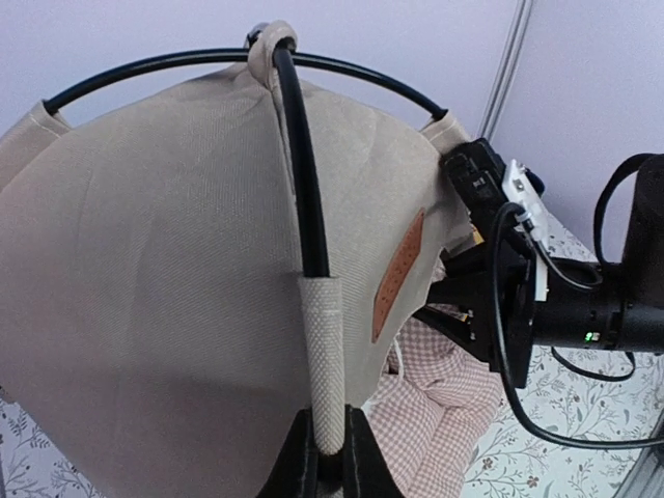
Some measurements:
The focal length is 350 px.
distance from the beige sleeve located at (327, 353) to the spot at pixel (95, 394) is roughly 10 cm
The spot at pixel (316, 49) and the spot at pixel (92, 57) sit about 32 cm from each other.
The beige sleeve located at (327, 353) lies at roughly 7 cm from the camera.
